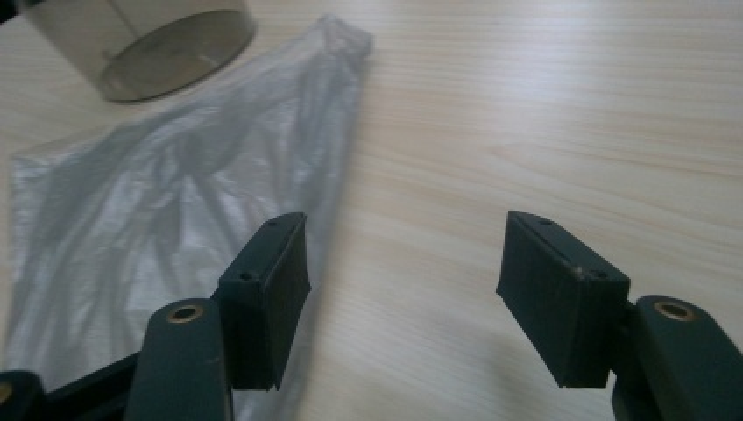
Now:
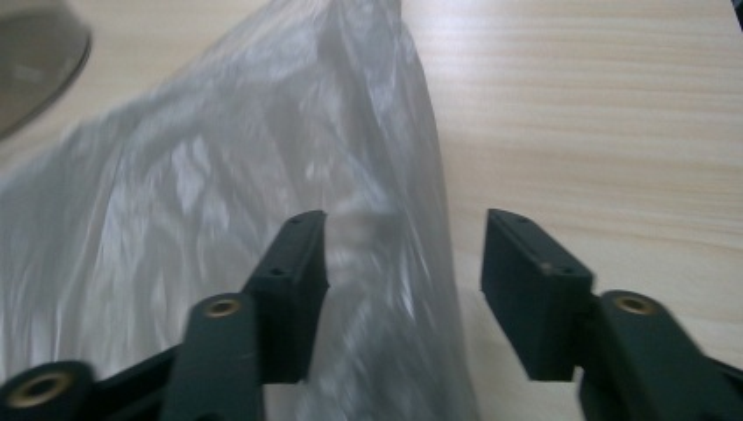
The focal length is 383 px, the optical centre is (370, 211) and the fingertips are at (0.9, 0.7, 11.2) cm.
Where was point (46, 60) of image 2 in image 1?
[223, 42]
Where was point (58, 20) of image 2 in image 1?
[238, 14]
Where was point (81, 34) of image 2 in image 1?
[249, 27]
